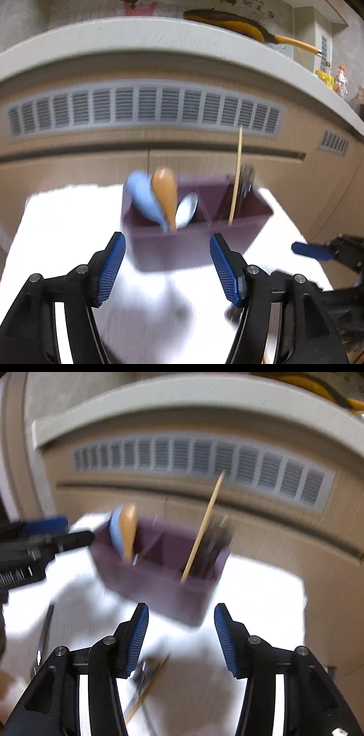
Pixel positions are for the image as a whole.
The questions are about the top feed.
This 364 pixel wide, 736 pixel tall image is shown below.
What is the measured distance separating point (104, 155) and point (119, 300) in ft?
0.812

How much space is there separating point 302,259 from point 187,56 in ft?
1.370

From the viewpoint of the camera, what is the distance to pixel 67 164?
0.282 m

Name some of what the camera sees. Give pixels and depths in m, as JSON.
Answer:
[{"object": "wooden spoon", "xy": [165, 193], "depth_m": 0.200}, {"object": "wooden chopstick", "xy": [237, 174], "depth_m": 0.232}, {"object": "purple utensil caddy", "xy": [194, 246], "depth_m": 0.190}, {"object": "grey vent", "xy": [143, 108], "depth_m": 0.260}, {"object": "white cloth", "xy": [59, 224], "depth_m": 0.249}, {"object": "light blue spoon", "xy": [142, 196], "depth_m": 0.196}]

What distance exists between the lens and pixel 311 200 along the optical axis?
1.815 feet

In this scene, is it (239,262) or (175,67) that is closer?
(239,262)

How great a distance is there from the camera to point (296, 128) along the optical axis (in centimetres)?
34.8

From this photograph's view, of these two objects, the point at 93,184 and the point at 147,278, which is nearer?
the point at 147,278

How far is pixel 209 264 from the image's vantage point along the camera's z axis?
23.5 cm

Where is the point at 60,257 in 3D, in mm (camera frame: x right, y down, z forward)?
(-187, 116, 200)

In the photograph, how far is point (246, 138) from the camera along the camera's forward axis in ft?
1.106

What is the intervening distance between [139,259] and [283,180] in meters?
0.441

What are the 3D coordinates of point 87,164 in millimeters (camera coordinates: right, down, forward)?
(-182, -36, 295)

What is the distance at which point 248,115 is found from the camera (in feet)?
1.005

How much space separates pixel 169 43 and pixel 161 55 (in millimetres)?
31

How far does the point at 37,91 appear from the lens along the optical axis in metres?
0.183

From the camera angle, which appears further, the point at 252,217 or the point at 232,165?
the point at 232,165

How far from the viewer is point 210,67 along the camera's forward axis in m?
0.241
